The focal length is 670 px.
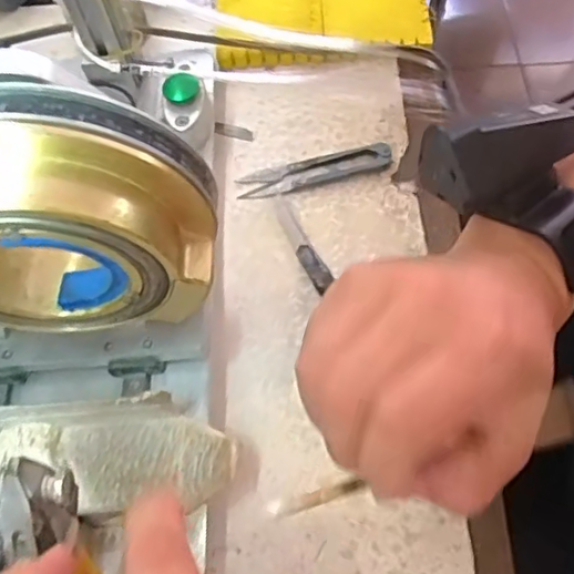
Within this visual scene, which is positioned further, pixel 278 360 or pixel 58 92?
pixel 278 360

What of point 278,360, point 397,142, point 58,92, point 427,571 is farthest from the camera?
point 397,142

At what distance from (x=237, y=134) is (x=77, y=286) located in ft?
0.73

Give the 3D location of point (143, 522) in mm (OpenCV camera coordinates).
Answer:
(-46, 75, 228)

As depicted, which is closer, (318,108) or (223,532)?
(223,532)

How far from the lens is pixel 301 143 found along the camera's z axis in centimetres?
45.8

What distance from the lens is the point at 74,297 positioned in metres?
0.28

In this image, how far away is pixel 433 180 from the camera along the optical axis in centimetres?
29.1

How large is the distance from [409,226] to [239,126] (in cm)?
14.4

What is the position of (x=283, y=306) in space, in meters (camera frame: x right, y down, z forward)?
(-0.002, 0.010, 0.401)

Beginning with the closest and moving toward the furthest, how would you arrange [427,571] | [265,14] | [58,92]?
1. [58,92]
2. [427,571]
3. [265,14]

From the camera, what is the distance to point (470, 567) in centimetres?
33.3

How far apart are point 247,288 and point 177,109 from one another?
0.12 m

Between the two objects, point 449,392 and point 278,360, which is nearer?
point 449,392

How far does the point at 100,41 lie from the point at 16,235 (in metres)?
0.24

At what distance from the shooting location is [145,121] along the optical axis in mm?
234

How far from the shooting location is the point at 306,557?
34.4cm

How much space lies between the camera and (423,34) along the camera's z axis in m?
0.48

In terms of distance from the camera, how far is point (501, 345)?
22.9cm

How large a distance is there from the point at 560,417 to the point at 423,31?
36.3 centimetres

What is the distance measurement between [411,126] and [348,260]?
0.12 metres

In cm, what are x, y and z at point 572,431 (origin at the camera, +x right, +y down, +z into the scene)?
(8.5, 4.2, 19.9)

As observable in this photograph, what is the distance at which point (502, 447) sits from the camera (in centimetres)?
25.5
